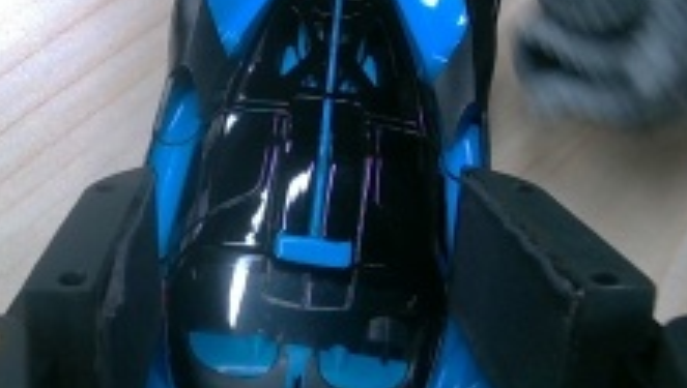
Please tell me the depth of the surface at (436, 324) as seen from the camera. about 9.6 centimetres
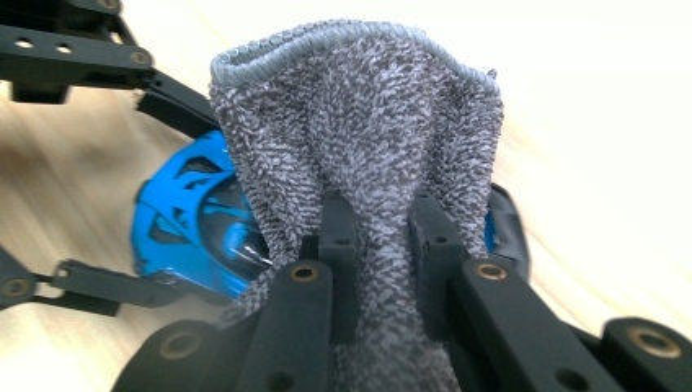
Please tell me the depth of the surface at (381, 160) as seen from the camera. about 9.0 centimetres
